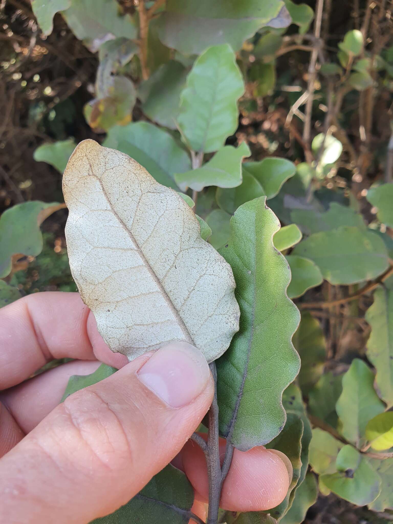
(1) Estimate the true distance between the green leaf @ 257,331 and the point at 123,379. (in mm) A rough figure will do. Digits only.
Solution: 33
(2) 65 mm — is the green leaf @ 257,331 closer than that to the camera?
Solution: no
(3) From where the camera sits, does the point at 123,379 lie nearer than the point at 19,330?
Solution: yes
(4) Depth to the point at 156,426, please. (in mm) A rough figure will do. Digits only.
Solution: 116
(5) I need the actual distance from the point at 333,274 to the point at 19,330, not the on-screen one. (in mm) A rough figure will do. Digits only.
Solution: 108
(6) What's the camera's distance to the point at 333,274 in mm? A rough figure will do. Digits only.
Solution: 168
